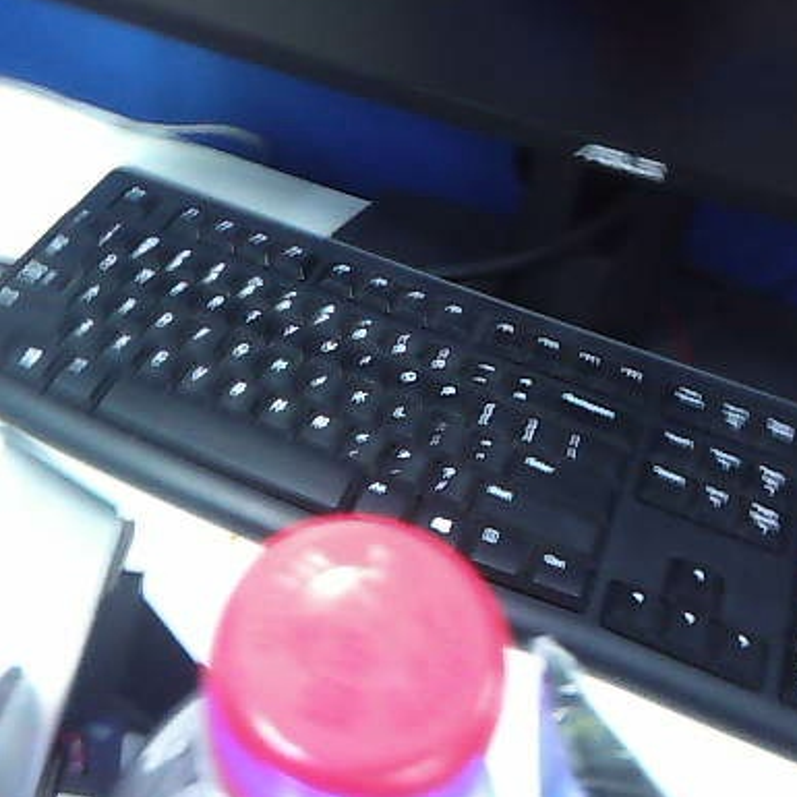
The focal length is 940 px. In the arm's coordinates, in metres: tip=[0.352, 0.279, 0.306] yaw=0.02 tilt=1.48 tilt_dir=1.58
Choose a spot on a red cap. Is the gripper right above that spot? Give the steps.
Red cap: pixel (357, 653)
Spot straight below the gripper: (286, 675)
Error right in the image ≈ 0.007 m
Error up in the image ≈ -0.003 m
Image right, in the arm's axes = (cos(yaw), sin(yaw)) = (cos(0.02), sin(0.02)) = (1.000, 0.020)
Image up, in the arm's axes = (-sin(yaw), cos(yaw)) = (-0.020, 1.000)
Move = error right × image right + error up × image up = 0.007 × (1.000, 0.020) + (-0.003) × (-0.020, 1.000) = (0.007, -0.003) m
Goal = tip + move = (0.352, 0.279) + (0.007, -0.003) = (0.359, 0.276) m
Distance to move = √(0.007² + (-0.003)²) = 0.008 m
Lined up (within 0.02 m)? 0.008 < 0.02, so yes
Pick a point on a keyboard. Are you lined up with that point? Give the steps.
Keyboard: pixel (528, 437)
Spot straight below the gripper: (286, 675)
Error right in the image ≈ 0.087 m
Error up in the image ≈ 0.229 m
Image right, in the arm's axes = (cos(yaw), sin(yaw)) = (cos(0.02), sin(0.02)) = (1.000, 0.020)
Image up, in the arm's axes = (-sin(yaw), cos(yaw)) = (-0.020, 1.000)
Move = error right × image right + error up × image up = 0.087 × (1.000, 0.020) + 0.229 × (-0.020, 1.000) = (0.082, 0.231) m
Goal = tip + move = (0.352, 0.279) + (0.082, 0.231) = (0.434, 0.510) m
Distance to move = √(0.082² + 0.231²) = 0.245 m
Lined up (within 0.02 m)? 0.245 ≥ 0.02, so no
